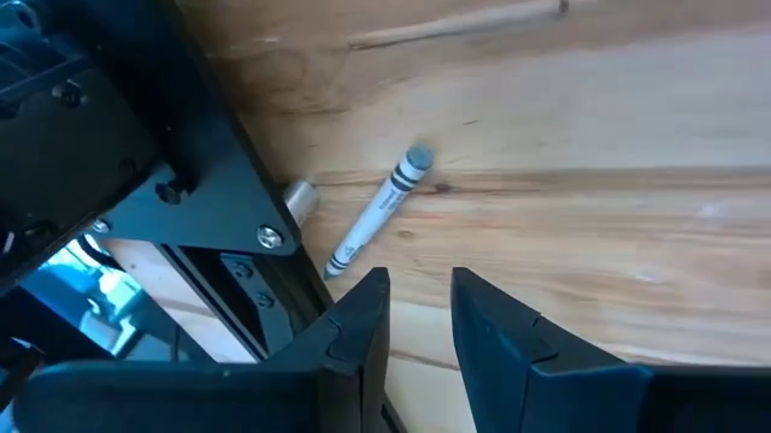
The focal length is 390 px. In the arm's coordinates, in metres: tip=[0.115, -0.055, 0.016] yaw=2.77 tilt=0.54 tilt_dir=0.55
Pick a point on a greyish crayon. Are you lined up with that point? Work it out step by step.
Greyish crayon: at (376, 209)
Where the gripper would land: (452, 210)
Gap right in the picture ≈ -0.025 m
Gap up in the picture ≈ -0.003 m
Picture right, in the arm's axes = (cos(yaw), sin(yaw)) = (cos(2.77), sin(2.77)) = (-0.932, 0.363)
Picture up, in the arm's axes = (-sin(yaw), cos(yaw)) = (-0.363, -0.932)
Move = gap right × picture right + gap up × picture up = -0.025 × (-0.932, 0.363) + (-0.003) × (-0.363, -0.932) = (0.024, -0.006) m
Target = tip + move = (0.115, -0.055) + (0.024, -0.006) = (0.139, -0.061) m
Distance to move = √(0.024² + (-0.006)²) = 0.025 m
Lined up (within 0.02 m)? 0.025 ≥ 0.02, so no
